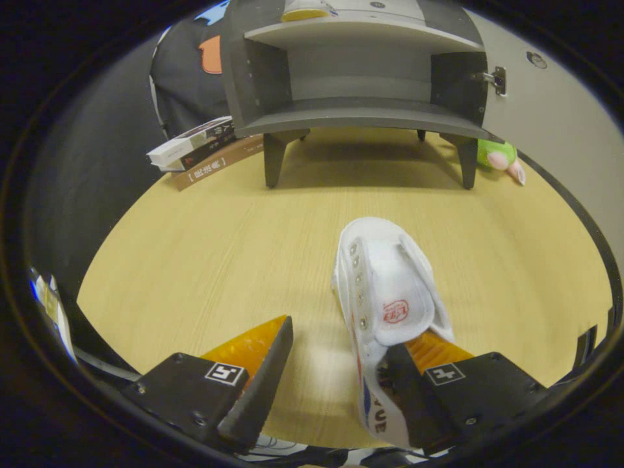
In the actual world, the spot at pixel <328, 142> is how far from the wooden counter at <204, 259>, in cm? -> 44.5
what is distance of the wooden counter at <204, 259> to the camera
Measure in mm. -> 255
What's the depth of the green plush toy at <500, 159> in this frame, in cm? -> 28.1
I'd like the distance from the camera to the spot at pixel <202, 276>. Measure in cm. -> 23.3
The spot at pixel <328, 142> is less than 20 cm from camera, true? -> Nope
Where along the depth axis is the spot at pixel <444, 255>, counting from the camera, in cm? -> 20.1
